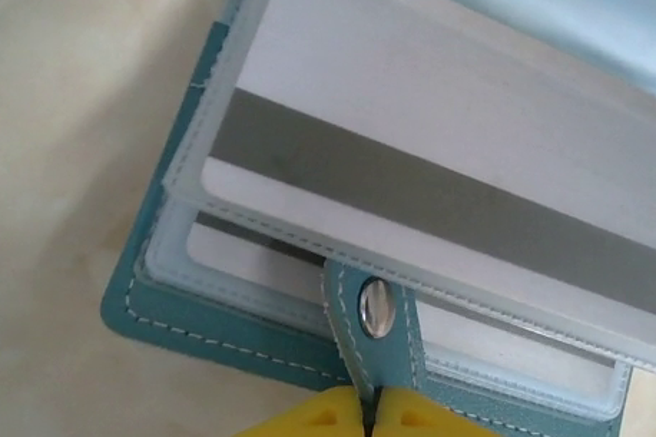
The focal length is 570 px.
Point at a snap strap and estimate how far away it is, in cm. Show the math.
Location: (374, 311)
Edge pixels: (364, 271), (384, 386)
Size in the image = √((384 − 364)² + (386 − 271)²) = 117 px
Actual size ≈ 1.9 cm
Depth = focal length × actual size / size in the image = 570 × 1.9 / 117 = 9.3 cm
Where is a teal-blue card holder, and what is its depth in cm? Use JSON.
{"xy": [224, 337], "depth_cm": 10.3}
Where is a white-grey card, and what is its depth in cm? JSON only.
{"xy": [446, 139], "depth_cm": 9.8}
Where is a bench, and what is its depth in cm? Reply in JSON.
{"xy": [16, 82], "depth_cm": 10.8}
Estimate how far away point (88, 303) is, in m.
0.111
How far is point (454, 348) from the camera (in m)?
0.105
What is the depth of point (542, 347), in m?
0.111
